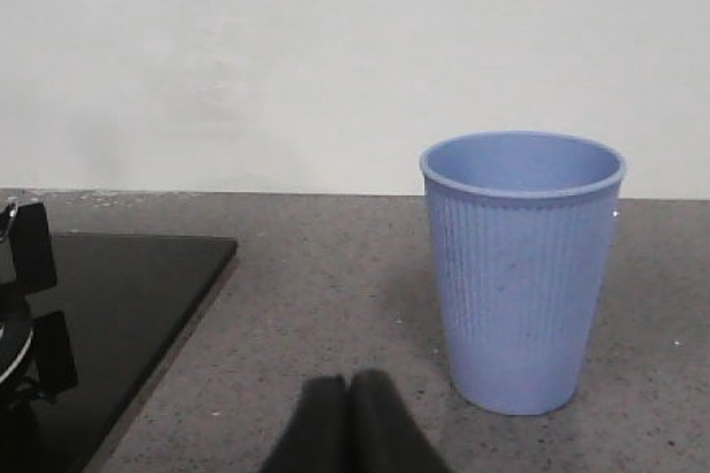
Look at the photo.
End to end, the pale blue ribbed cup spans about 12.3 centimetres.
